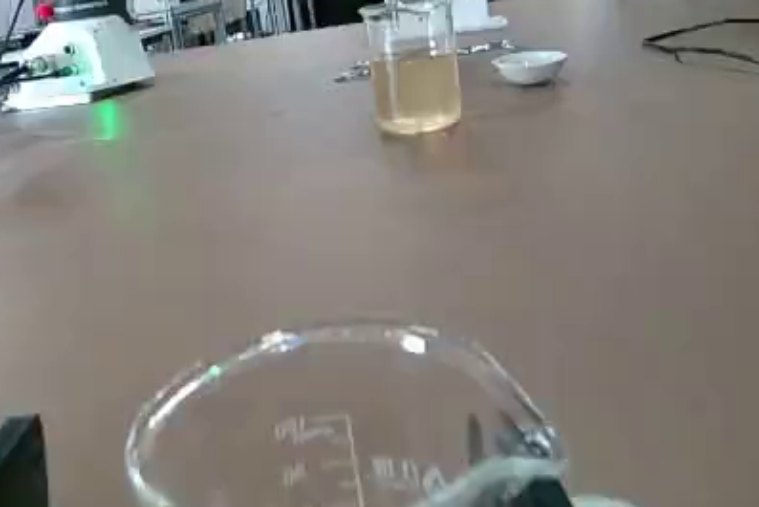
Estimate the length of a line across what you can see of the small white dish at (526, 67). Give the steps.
True size ≈ 5.9 cm
Edge pixels: (496, 67), (561, 67)
Size in the image = 561 - 496 = 65 px
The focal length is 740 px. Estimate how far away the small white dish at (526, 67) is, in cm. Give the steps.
Depth = focal length × true size / size in the image = 740 × 5.9 / 65 = 67.2 cm
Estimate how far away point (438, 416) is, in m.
0.212
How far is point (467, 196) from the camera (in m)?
0.425
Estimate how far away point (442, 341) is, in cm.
26.2
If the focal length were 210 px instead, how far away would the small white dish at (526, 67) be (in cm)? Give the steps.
Depth = focal length × true size / size in the image = 210 × 5.9 / 65 = 19.1 cm
